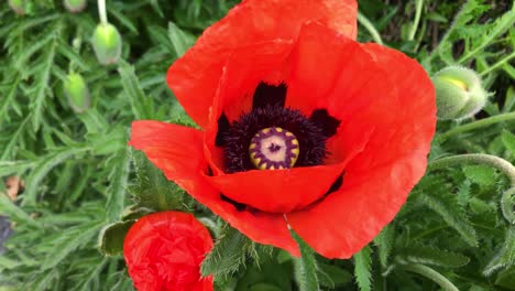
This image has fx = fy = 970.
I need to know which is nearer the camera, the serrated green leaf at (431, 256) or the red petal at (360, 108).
The red petal
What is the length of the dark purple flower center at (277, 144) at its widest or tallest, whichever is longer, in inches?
2.3in
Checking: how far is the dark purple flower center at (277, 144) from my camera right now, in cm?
45.9cm
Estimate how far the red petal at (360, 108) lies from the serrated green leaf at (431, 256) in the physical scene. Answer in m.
0.117m
